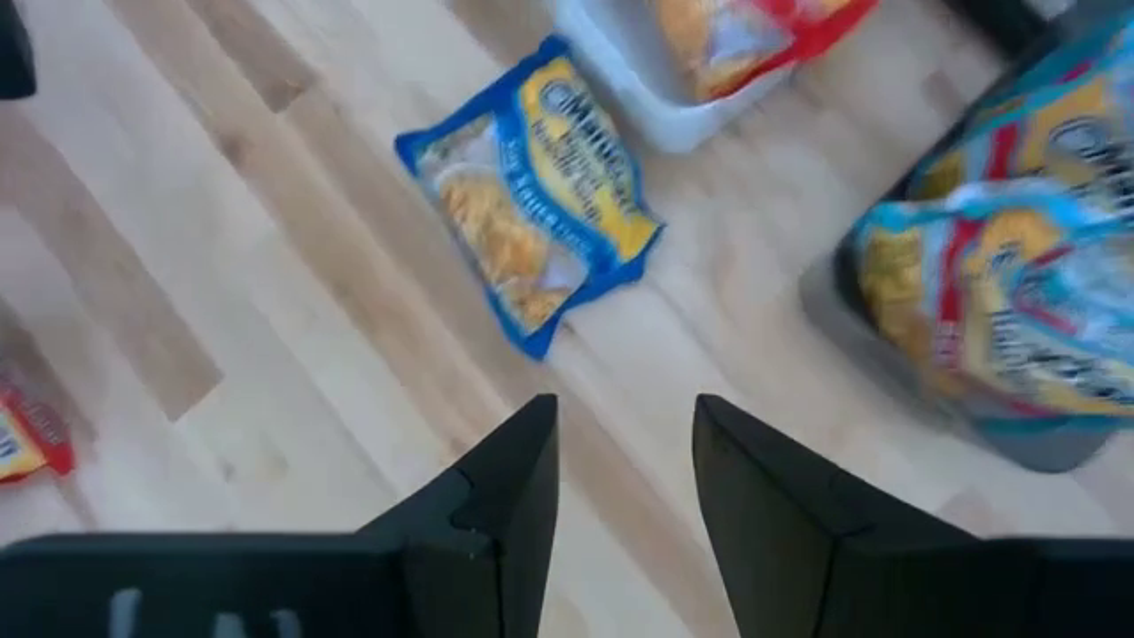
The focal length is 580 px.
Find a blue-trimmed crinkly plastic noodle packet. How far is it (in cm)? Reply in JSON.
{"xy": [521, 167], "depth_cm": 32.5}
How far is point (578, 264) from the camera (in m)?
0.33
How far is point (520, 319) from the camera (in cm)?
32.9
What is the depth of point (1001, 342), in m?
0.23
